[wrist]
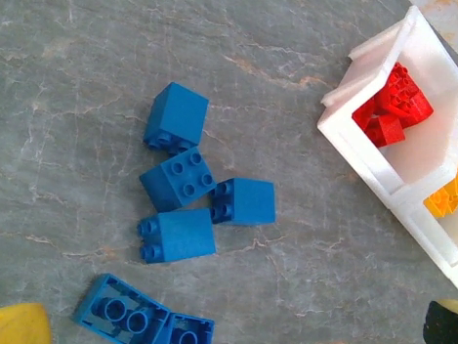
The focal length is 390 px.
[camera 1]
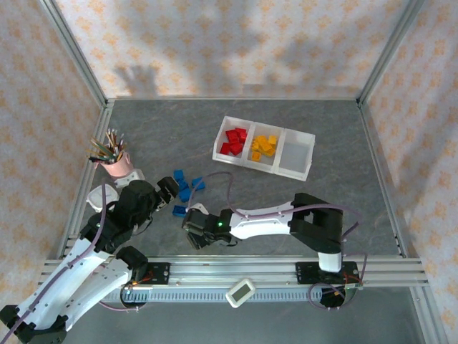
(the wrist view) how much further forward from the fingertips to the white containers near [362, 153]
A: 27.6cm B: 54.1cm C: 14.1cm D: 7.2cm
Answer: A
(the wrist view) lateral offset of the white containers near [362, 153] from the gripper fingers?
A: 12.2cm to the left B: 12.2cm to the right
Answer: B
